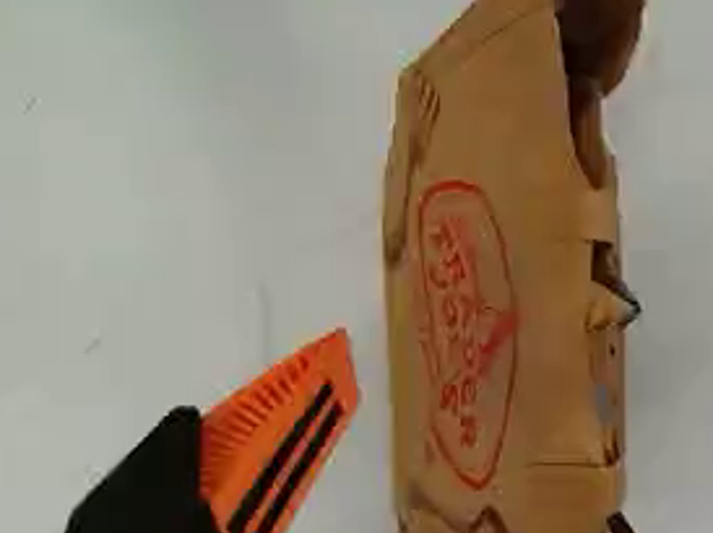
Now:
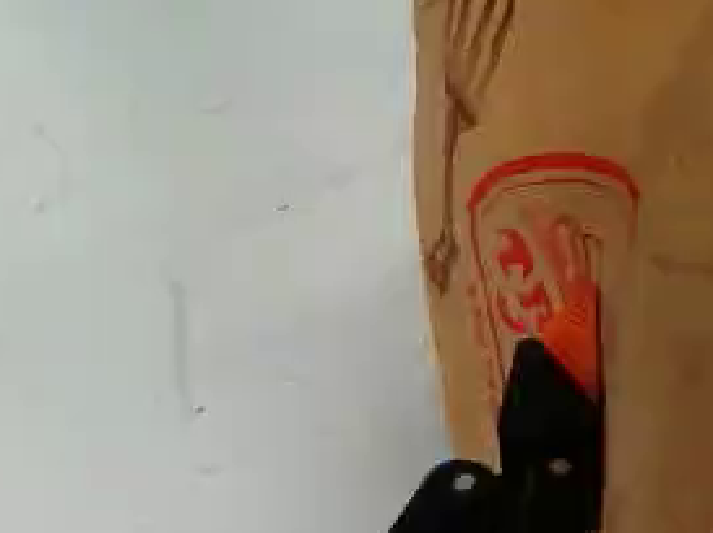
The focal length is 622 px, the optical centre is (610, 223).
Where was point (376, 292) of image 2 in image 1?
hidden
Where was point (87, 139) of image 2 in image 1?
[206, 184]
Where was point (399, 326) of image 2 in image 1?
hidden
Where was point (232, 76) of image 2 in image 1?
[311, 139]
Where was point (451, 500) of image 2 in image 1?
on the gripper
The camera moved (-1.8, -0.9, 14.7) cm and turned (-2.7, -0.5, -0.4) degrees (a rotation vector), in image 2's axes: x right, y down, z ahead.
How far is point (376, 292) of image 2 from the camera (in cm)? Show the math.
Same point in image 1: hidden, so can't triangulate
Depth ≈ 38.9 cm
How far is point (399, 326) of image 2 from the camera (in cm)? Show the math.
Same point in image 1: hidden, so can't triangulate
Depth ≈ 39.1 cm
